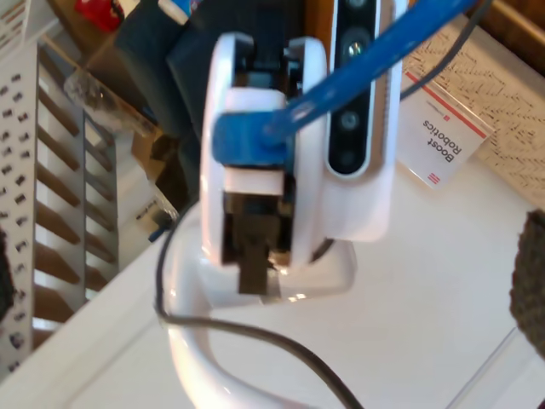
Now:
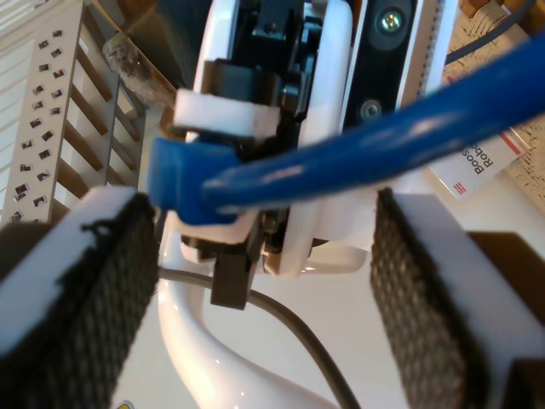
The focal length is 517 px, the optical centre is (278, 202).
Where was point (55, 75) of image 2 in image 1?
[20, 119]
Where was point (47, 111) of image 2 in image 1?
[16, 155]
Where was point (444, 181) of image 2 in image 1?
[417, 173]
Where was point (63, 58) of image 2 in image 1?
[25, 101]
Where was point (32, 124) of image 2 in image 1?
[4, 171]
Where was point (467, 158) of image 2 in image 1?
[436, 148]
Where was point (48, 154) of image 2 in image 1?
[23, 198]
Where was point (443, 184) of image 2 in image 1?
[417, 176]
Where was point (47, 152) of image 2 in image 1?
[22, 197]
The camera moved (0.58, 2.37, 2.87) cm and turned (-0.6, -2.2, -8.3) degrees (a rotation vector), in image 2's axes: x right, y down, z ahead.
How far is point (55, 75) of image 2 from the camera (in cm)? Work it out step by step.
In image 1: (20, 119)
Lens distortion: small
Corrected for the turn = (20, 119) rotated by (0.6, 2.2, 8.3) degrees = (58, 81)
Shift in y = 81 - 75 = 6 px, too small to triangulate
Depth by eye ≈ 335.5 cm
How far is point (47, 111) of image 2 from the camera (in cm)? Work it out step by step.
In image 1: (16, 155)
Lens distortion: small
Corrected for the turn = (16, 155) rotated by (0.6, 2.2, 8.3) degrees = (50, 115)
Shift in y = 115 - 111 = 4 px, too small to triangulate
Depth by eye ≈ 324.3 cm
